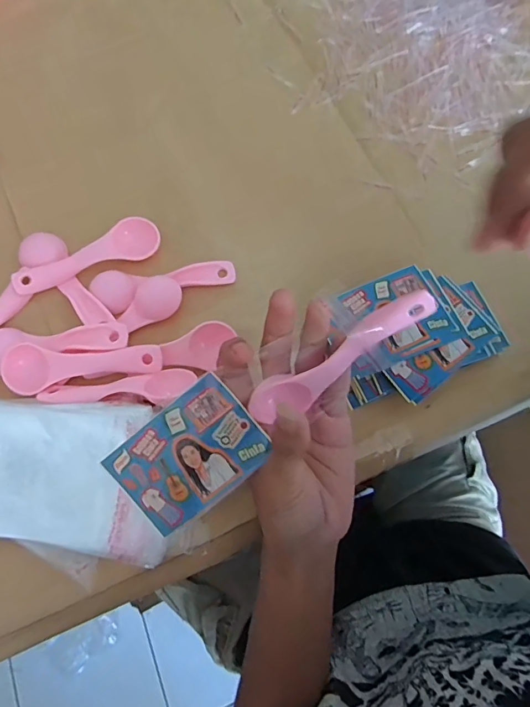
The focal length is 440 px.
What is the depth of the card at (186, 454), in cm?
25.9
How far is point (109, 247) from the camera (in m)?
0.338
